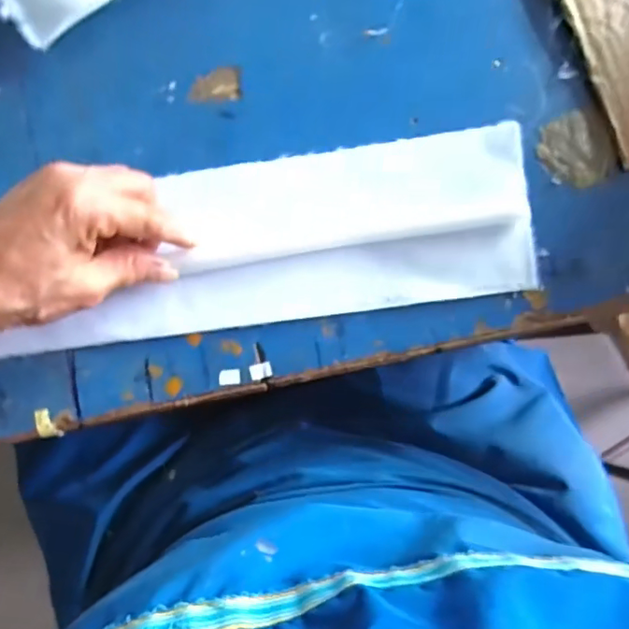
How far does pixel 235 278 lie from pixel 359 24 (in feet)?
0.53

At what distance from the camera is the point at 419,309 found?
0.32 m

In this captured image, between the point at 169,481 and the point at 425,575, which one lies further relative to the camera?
the point at 169,481

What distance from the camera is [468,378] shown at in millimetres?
372

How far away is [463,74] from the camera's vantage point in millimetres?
331

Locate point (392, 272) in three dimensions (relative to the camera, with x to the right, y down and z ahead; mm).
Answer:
(42, -22, 312)

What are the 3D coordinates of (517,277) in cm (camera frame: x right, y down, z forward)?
(11.2, -1.9, 31.7)

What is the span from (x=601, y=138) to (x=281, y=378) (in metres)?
0.22

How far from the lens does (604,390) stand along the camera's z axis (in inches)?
34.08

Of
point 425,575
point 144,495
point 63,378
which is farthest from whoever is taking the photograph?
point 144,495

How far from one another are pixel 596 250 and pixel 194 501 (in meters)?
0.28

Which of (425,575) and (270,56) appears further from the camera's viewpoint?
(270,56)

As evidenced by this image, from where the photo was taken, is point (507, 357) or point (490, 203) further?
point (507, 357)

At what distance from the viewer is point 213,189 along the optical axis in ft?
1.01

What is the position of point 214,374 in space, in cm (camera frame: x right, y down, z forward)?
(-5.9, 3.6, 30.9)

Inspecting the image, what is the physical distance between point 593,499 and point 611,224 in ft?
0.56

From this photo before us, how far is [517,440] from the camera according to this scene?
0.36 metres

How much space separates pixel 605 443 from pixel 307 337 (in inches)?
30.53

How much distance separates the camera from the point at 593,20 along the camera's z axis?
0.33 metres

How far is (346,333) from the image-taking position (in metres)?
0.31

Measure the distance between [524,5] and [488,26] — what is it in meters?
0.02

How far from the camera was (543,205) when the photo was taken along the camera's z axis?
32.2cm

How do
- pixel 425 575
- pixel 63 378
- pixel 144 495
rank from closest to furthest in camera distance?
1. pixel 425 575
2. pixel 63 378
3. pixel 144 495
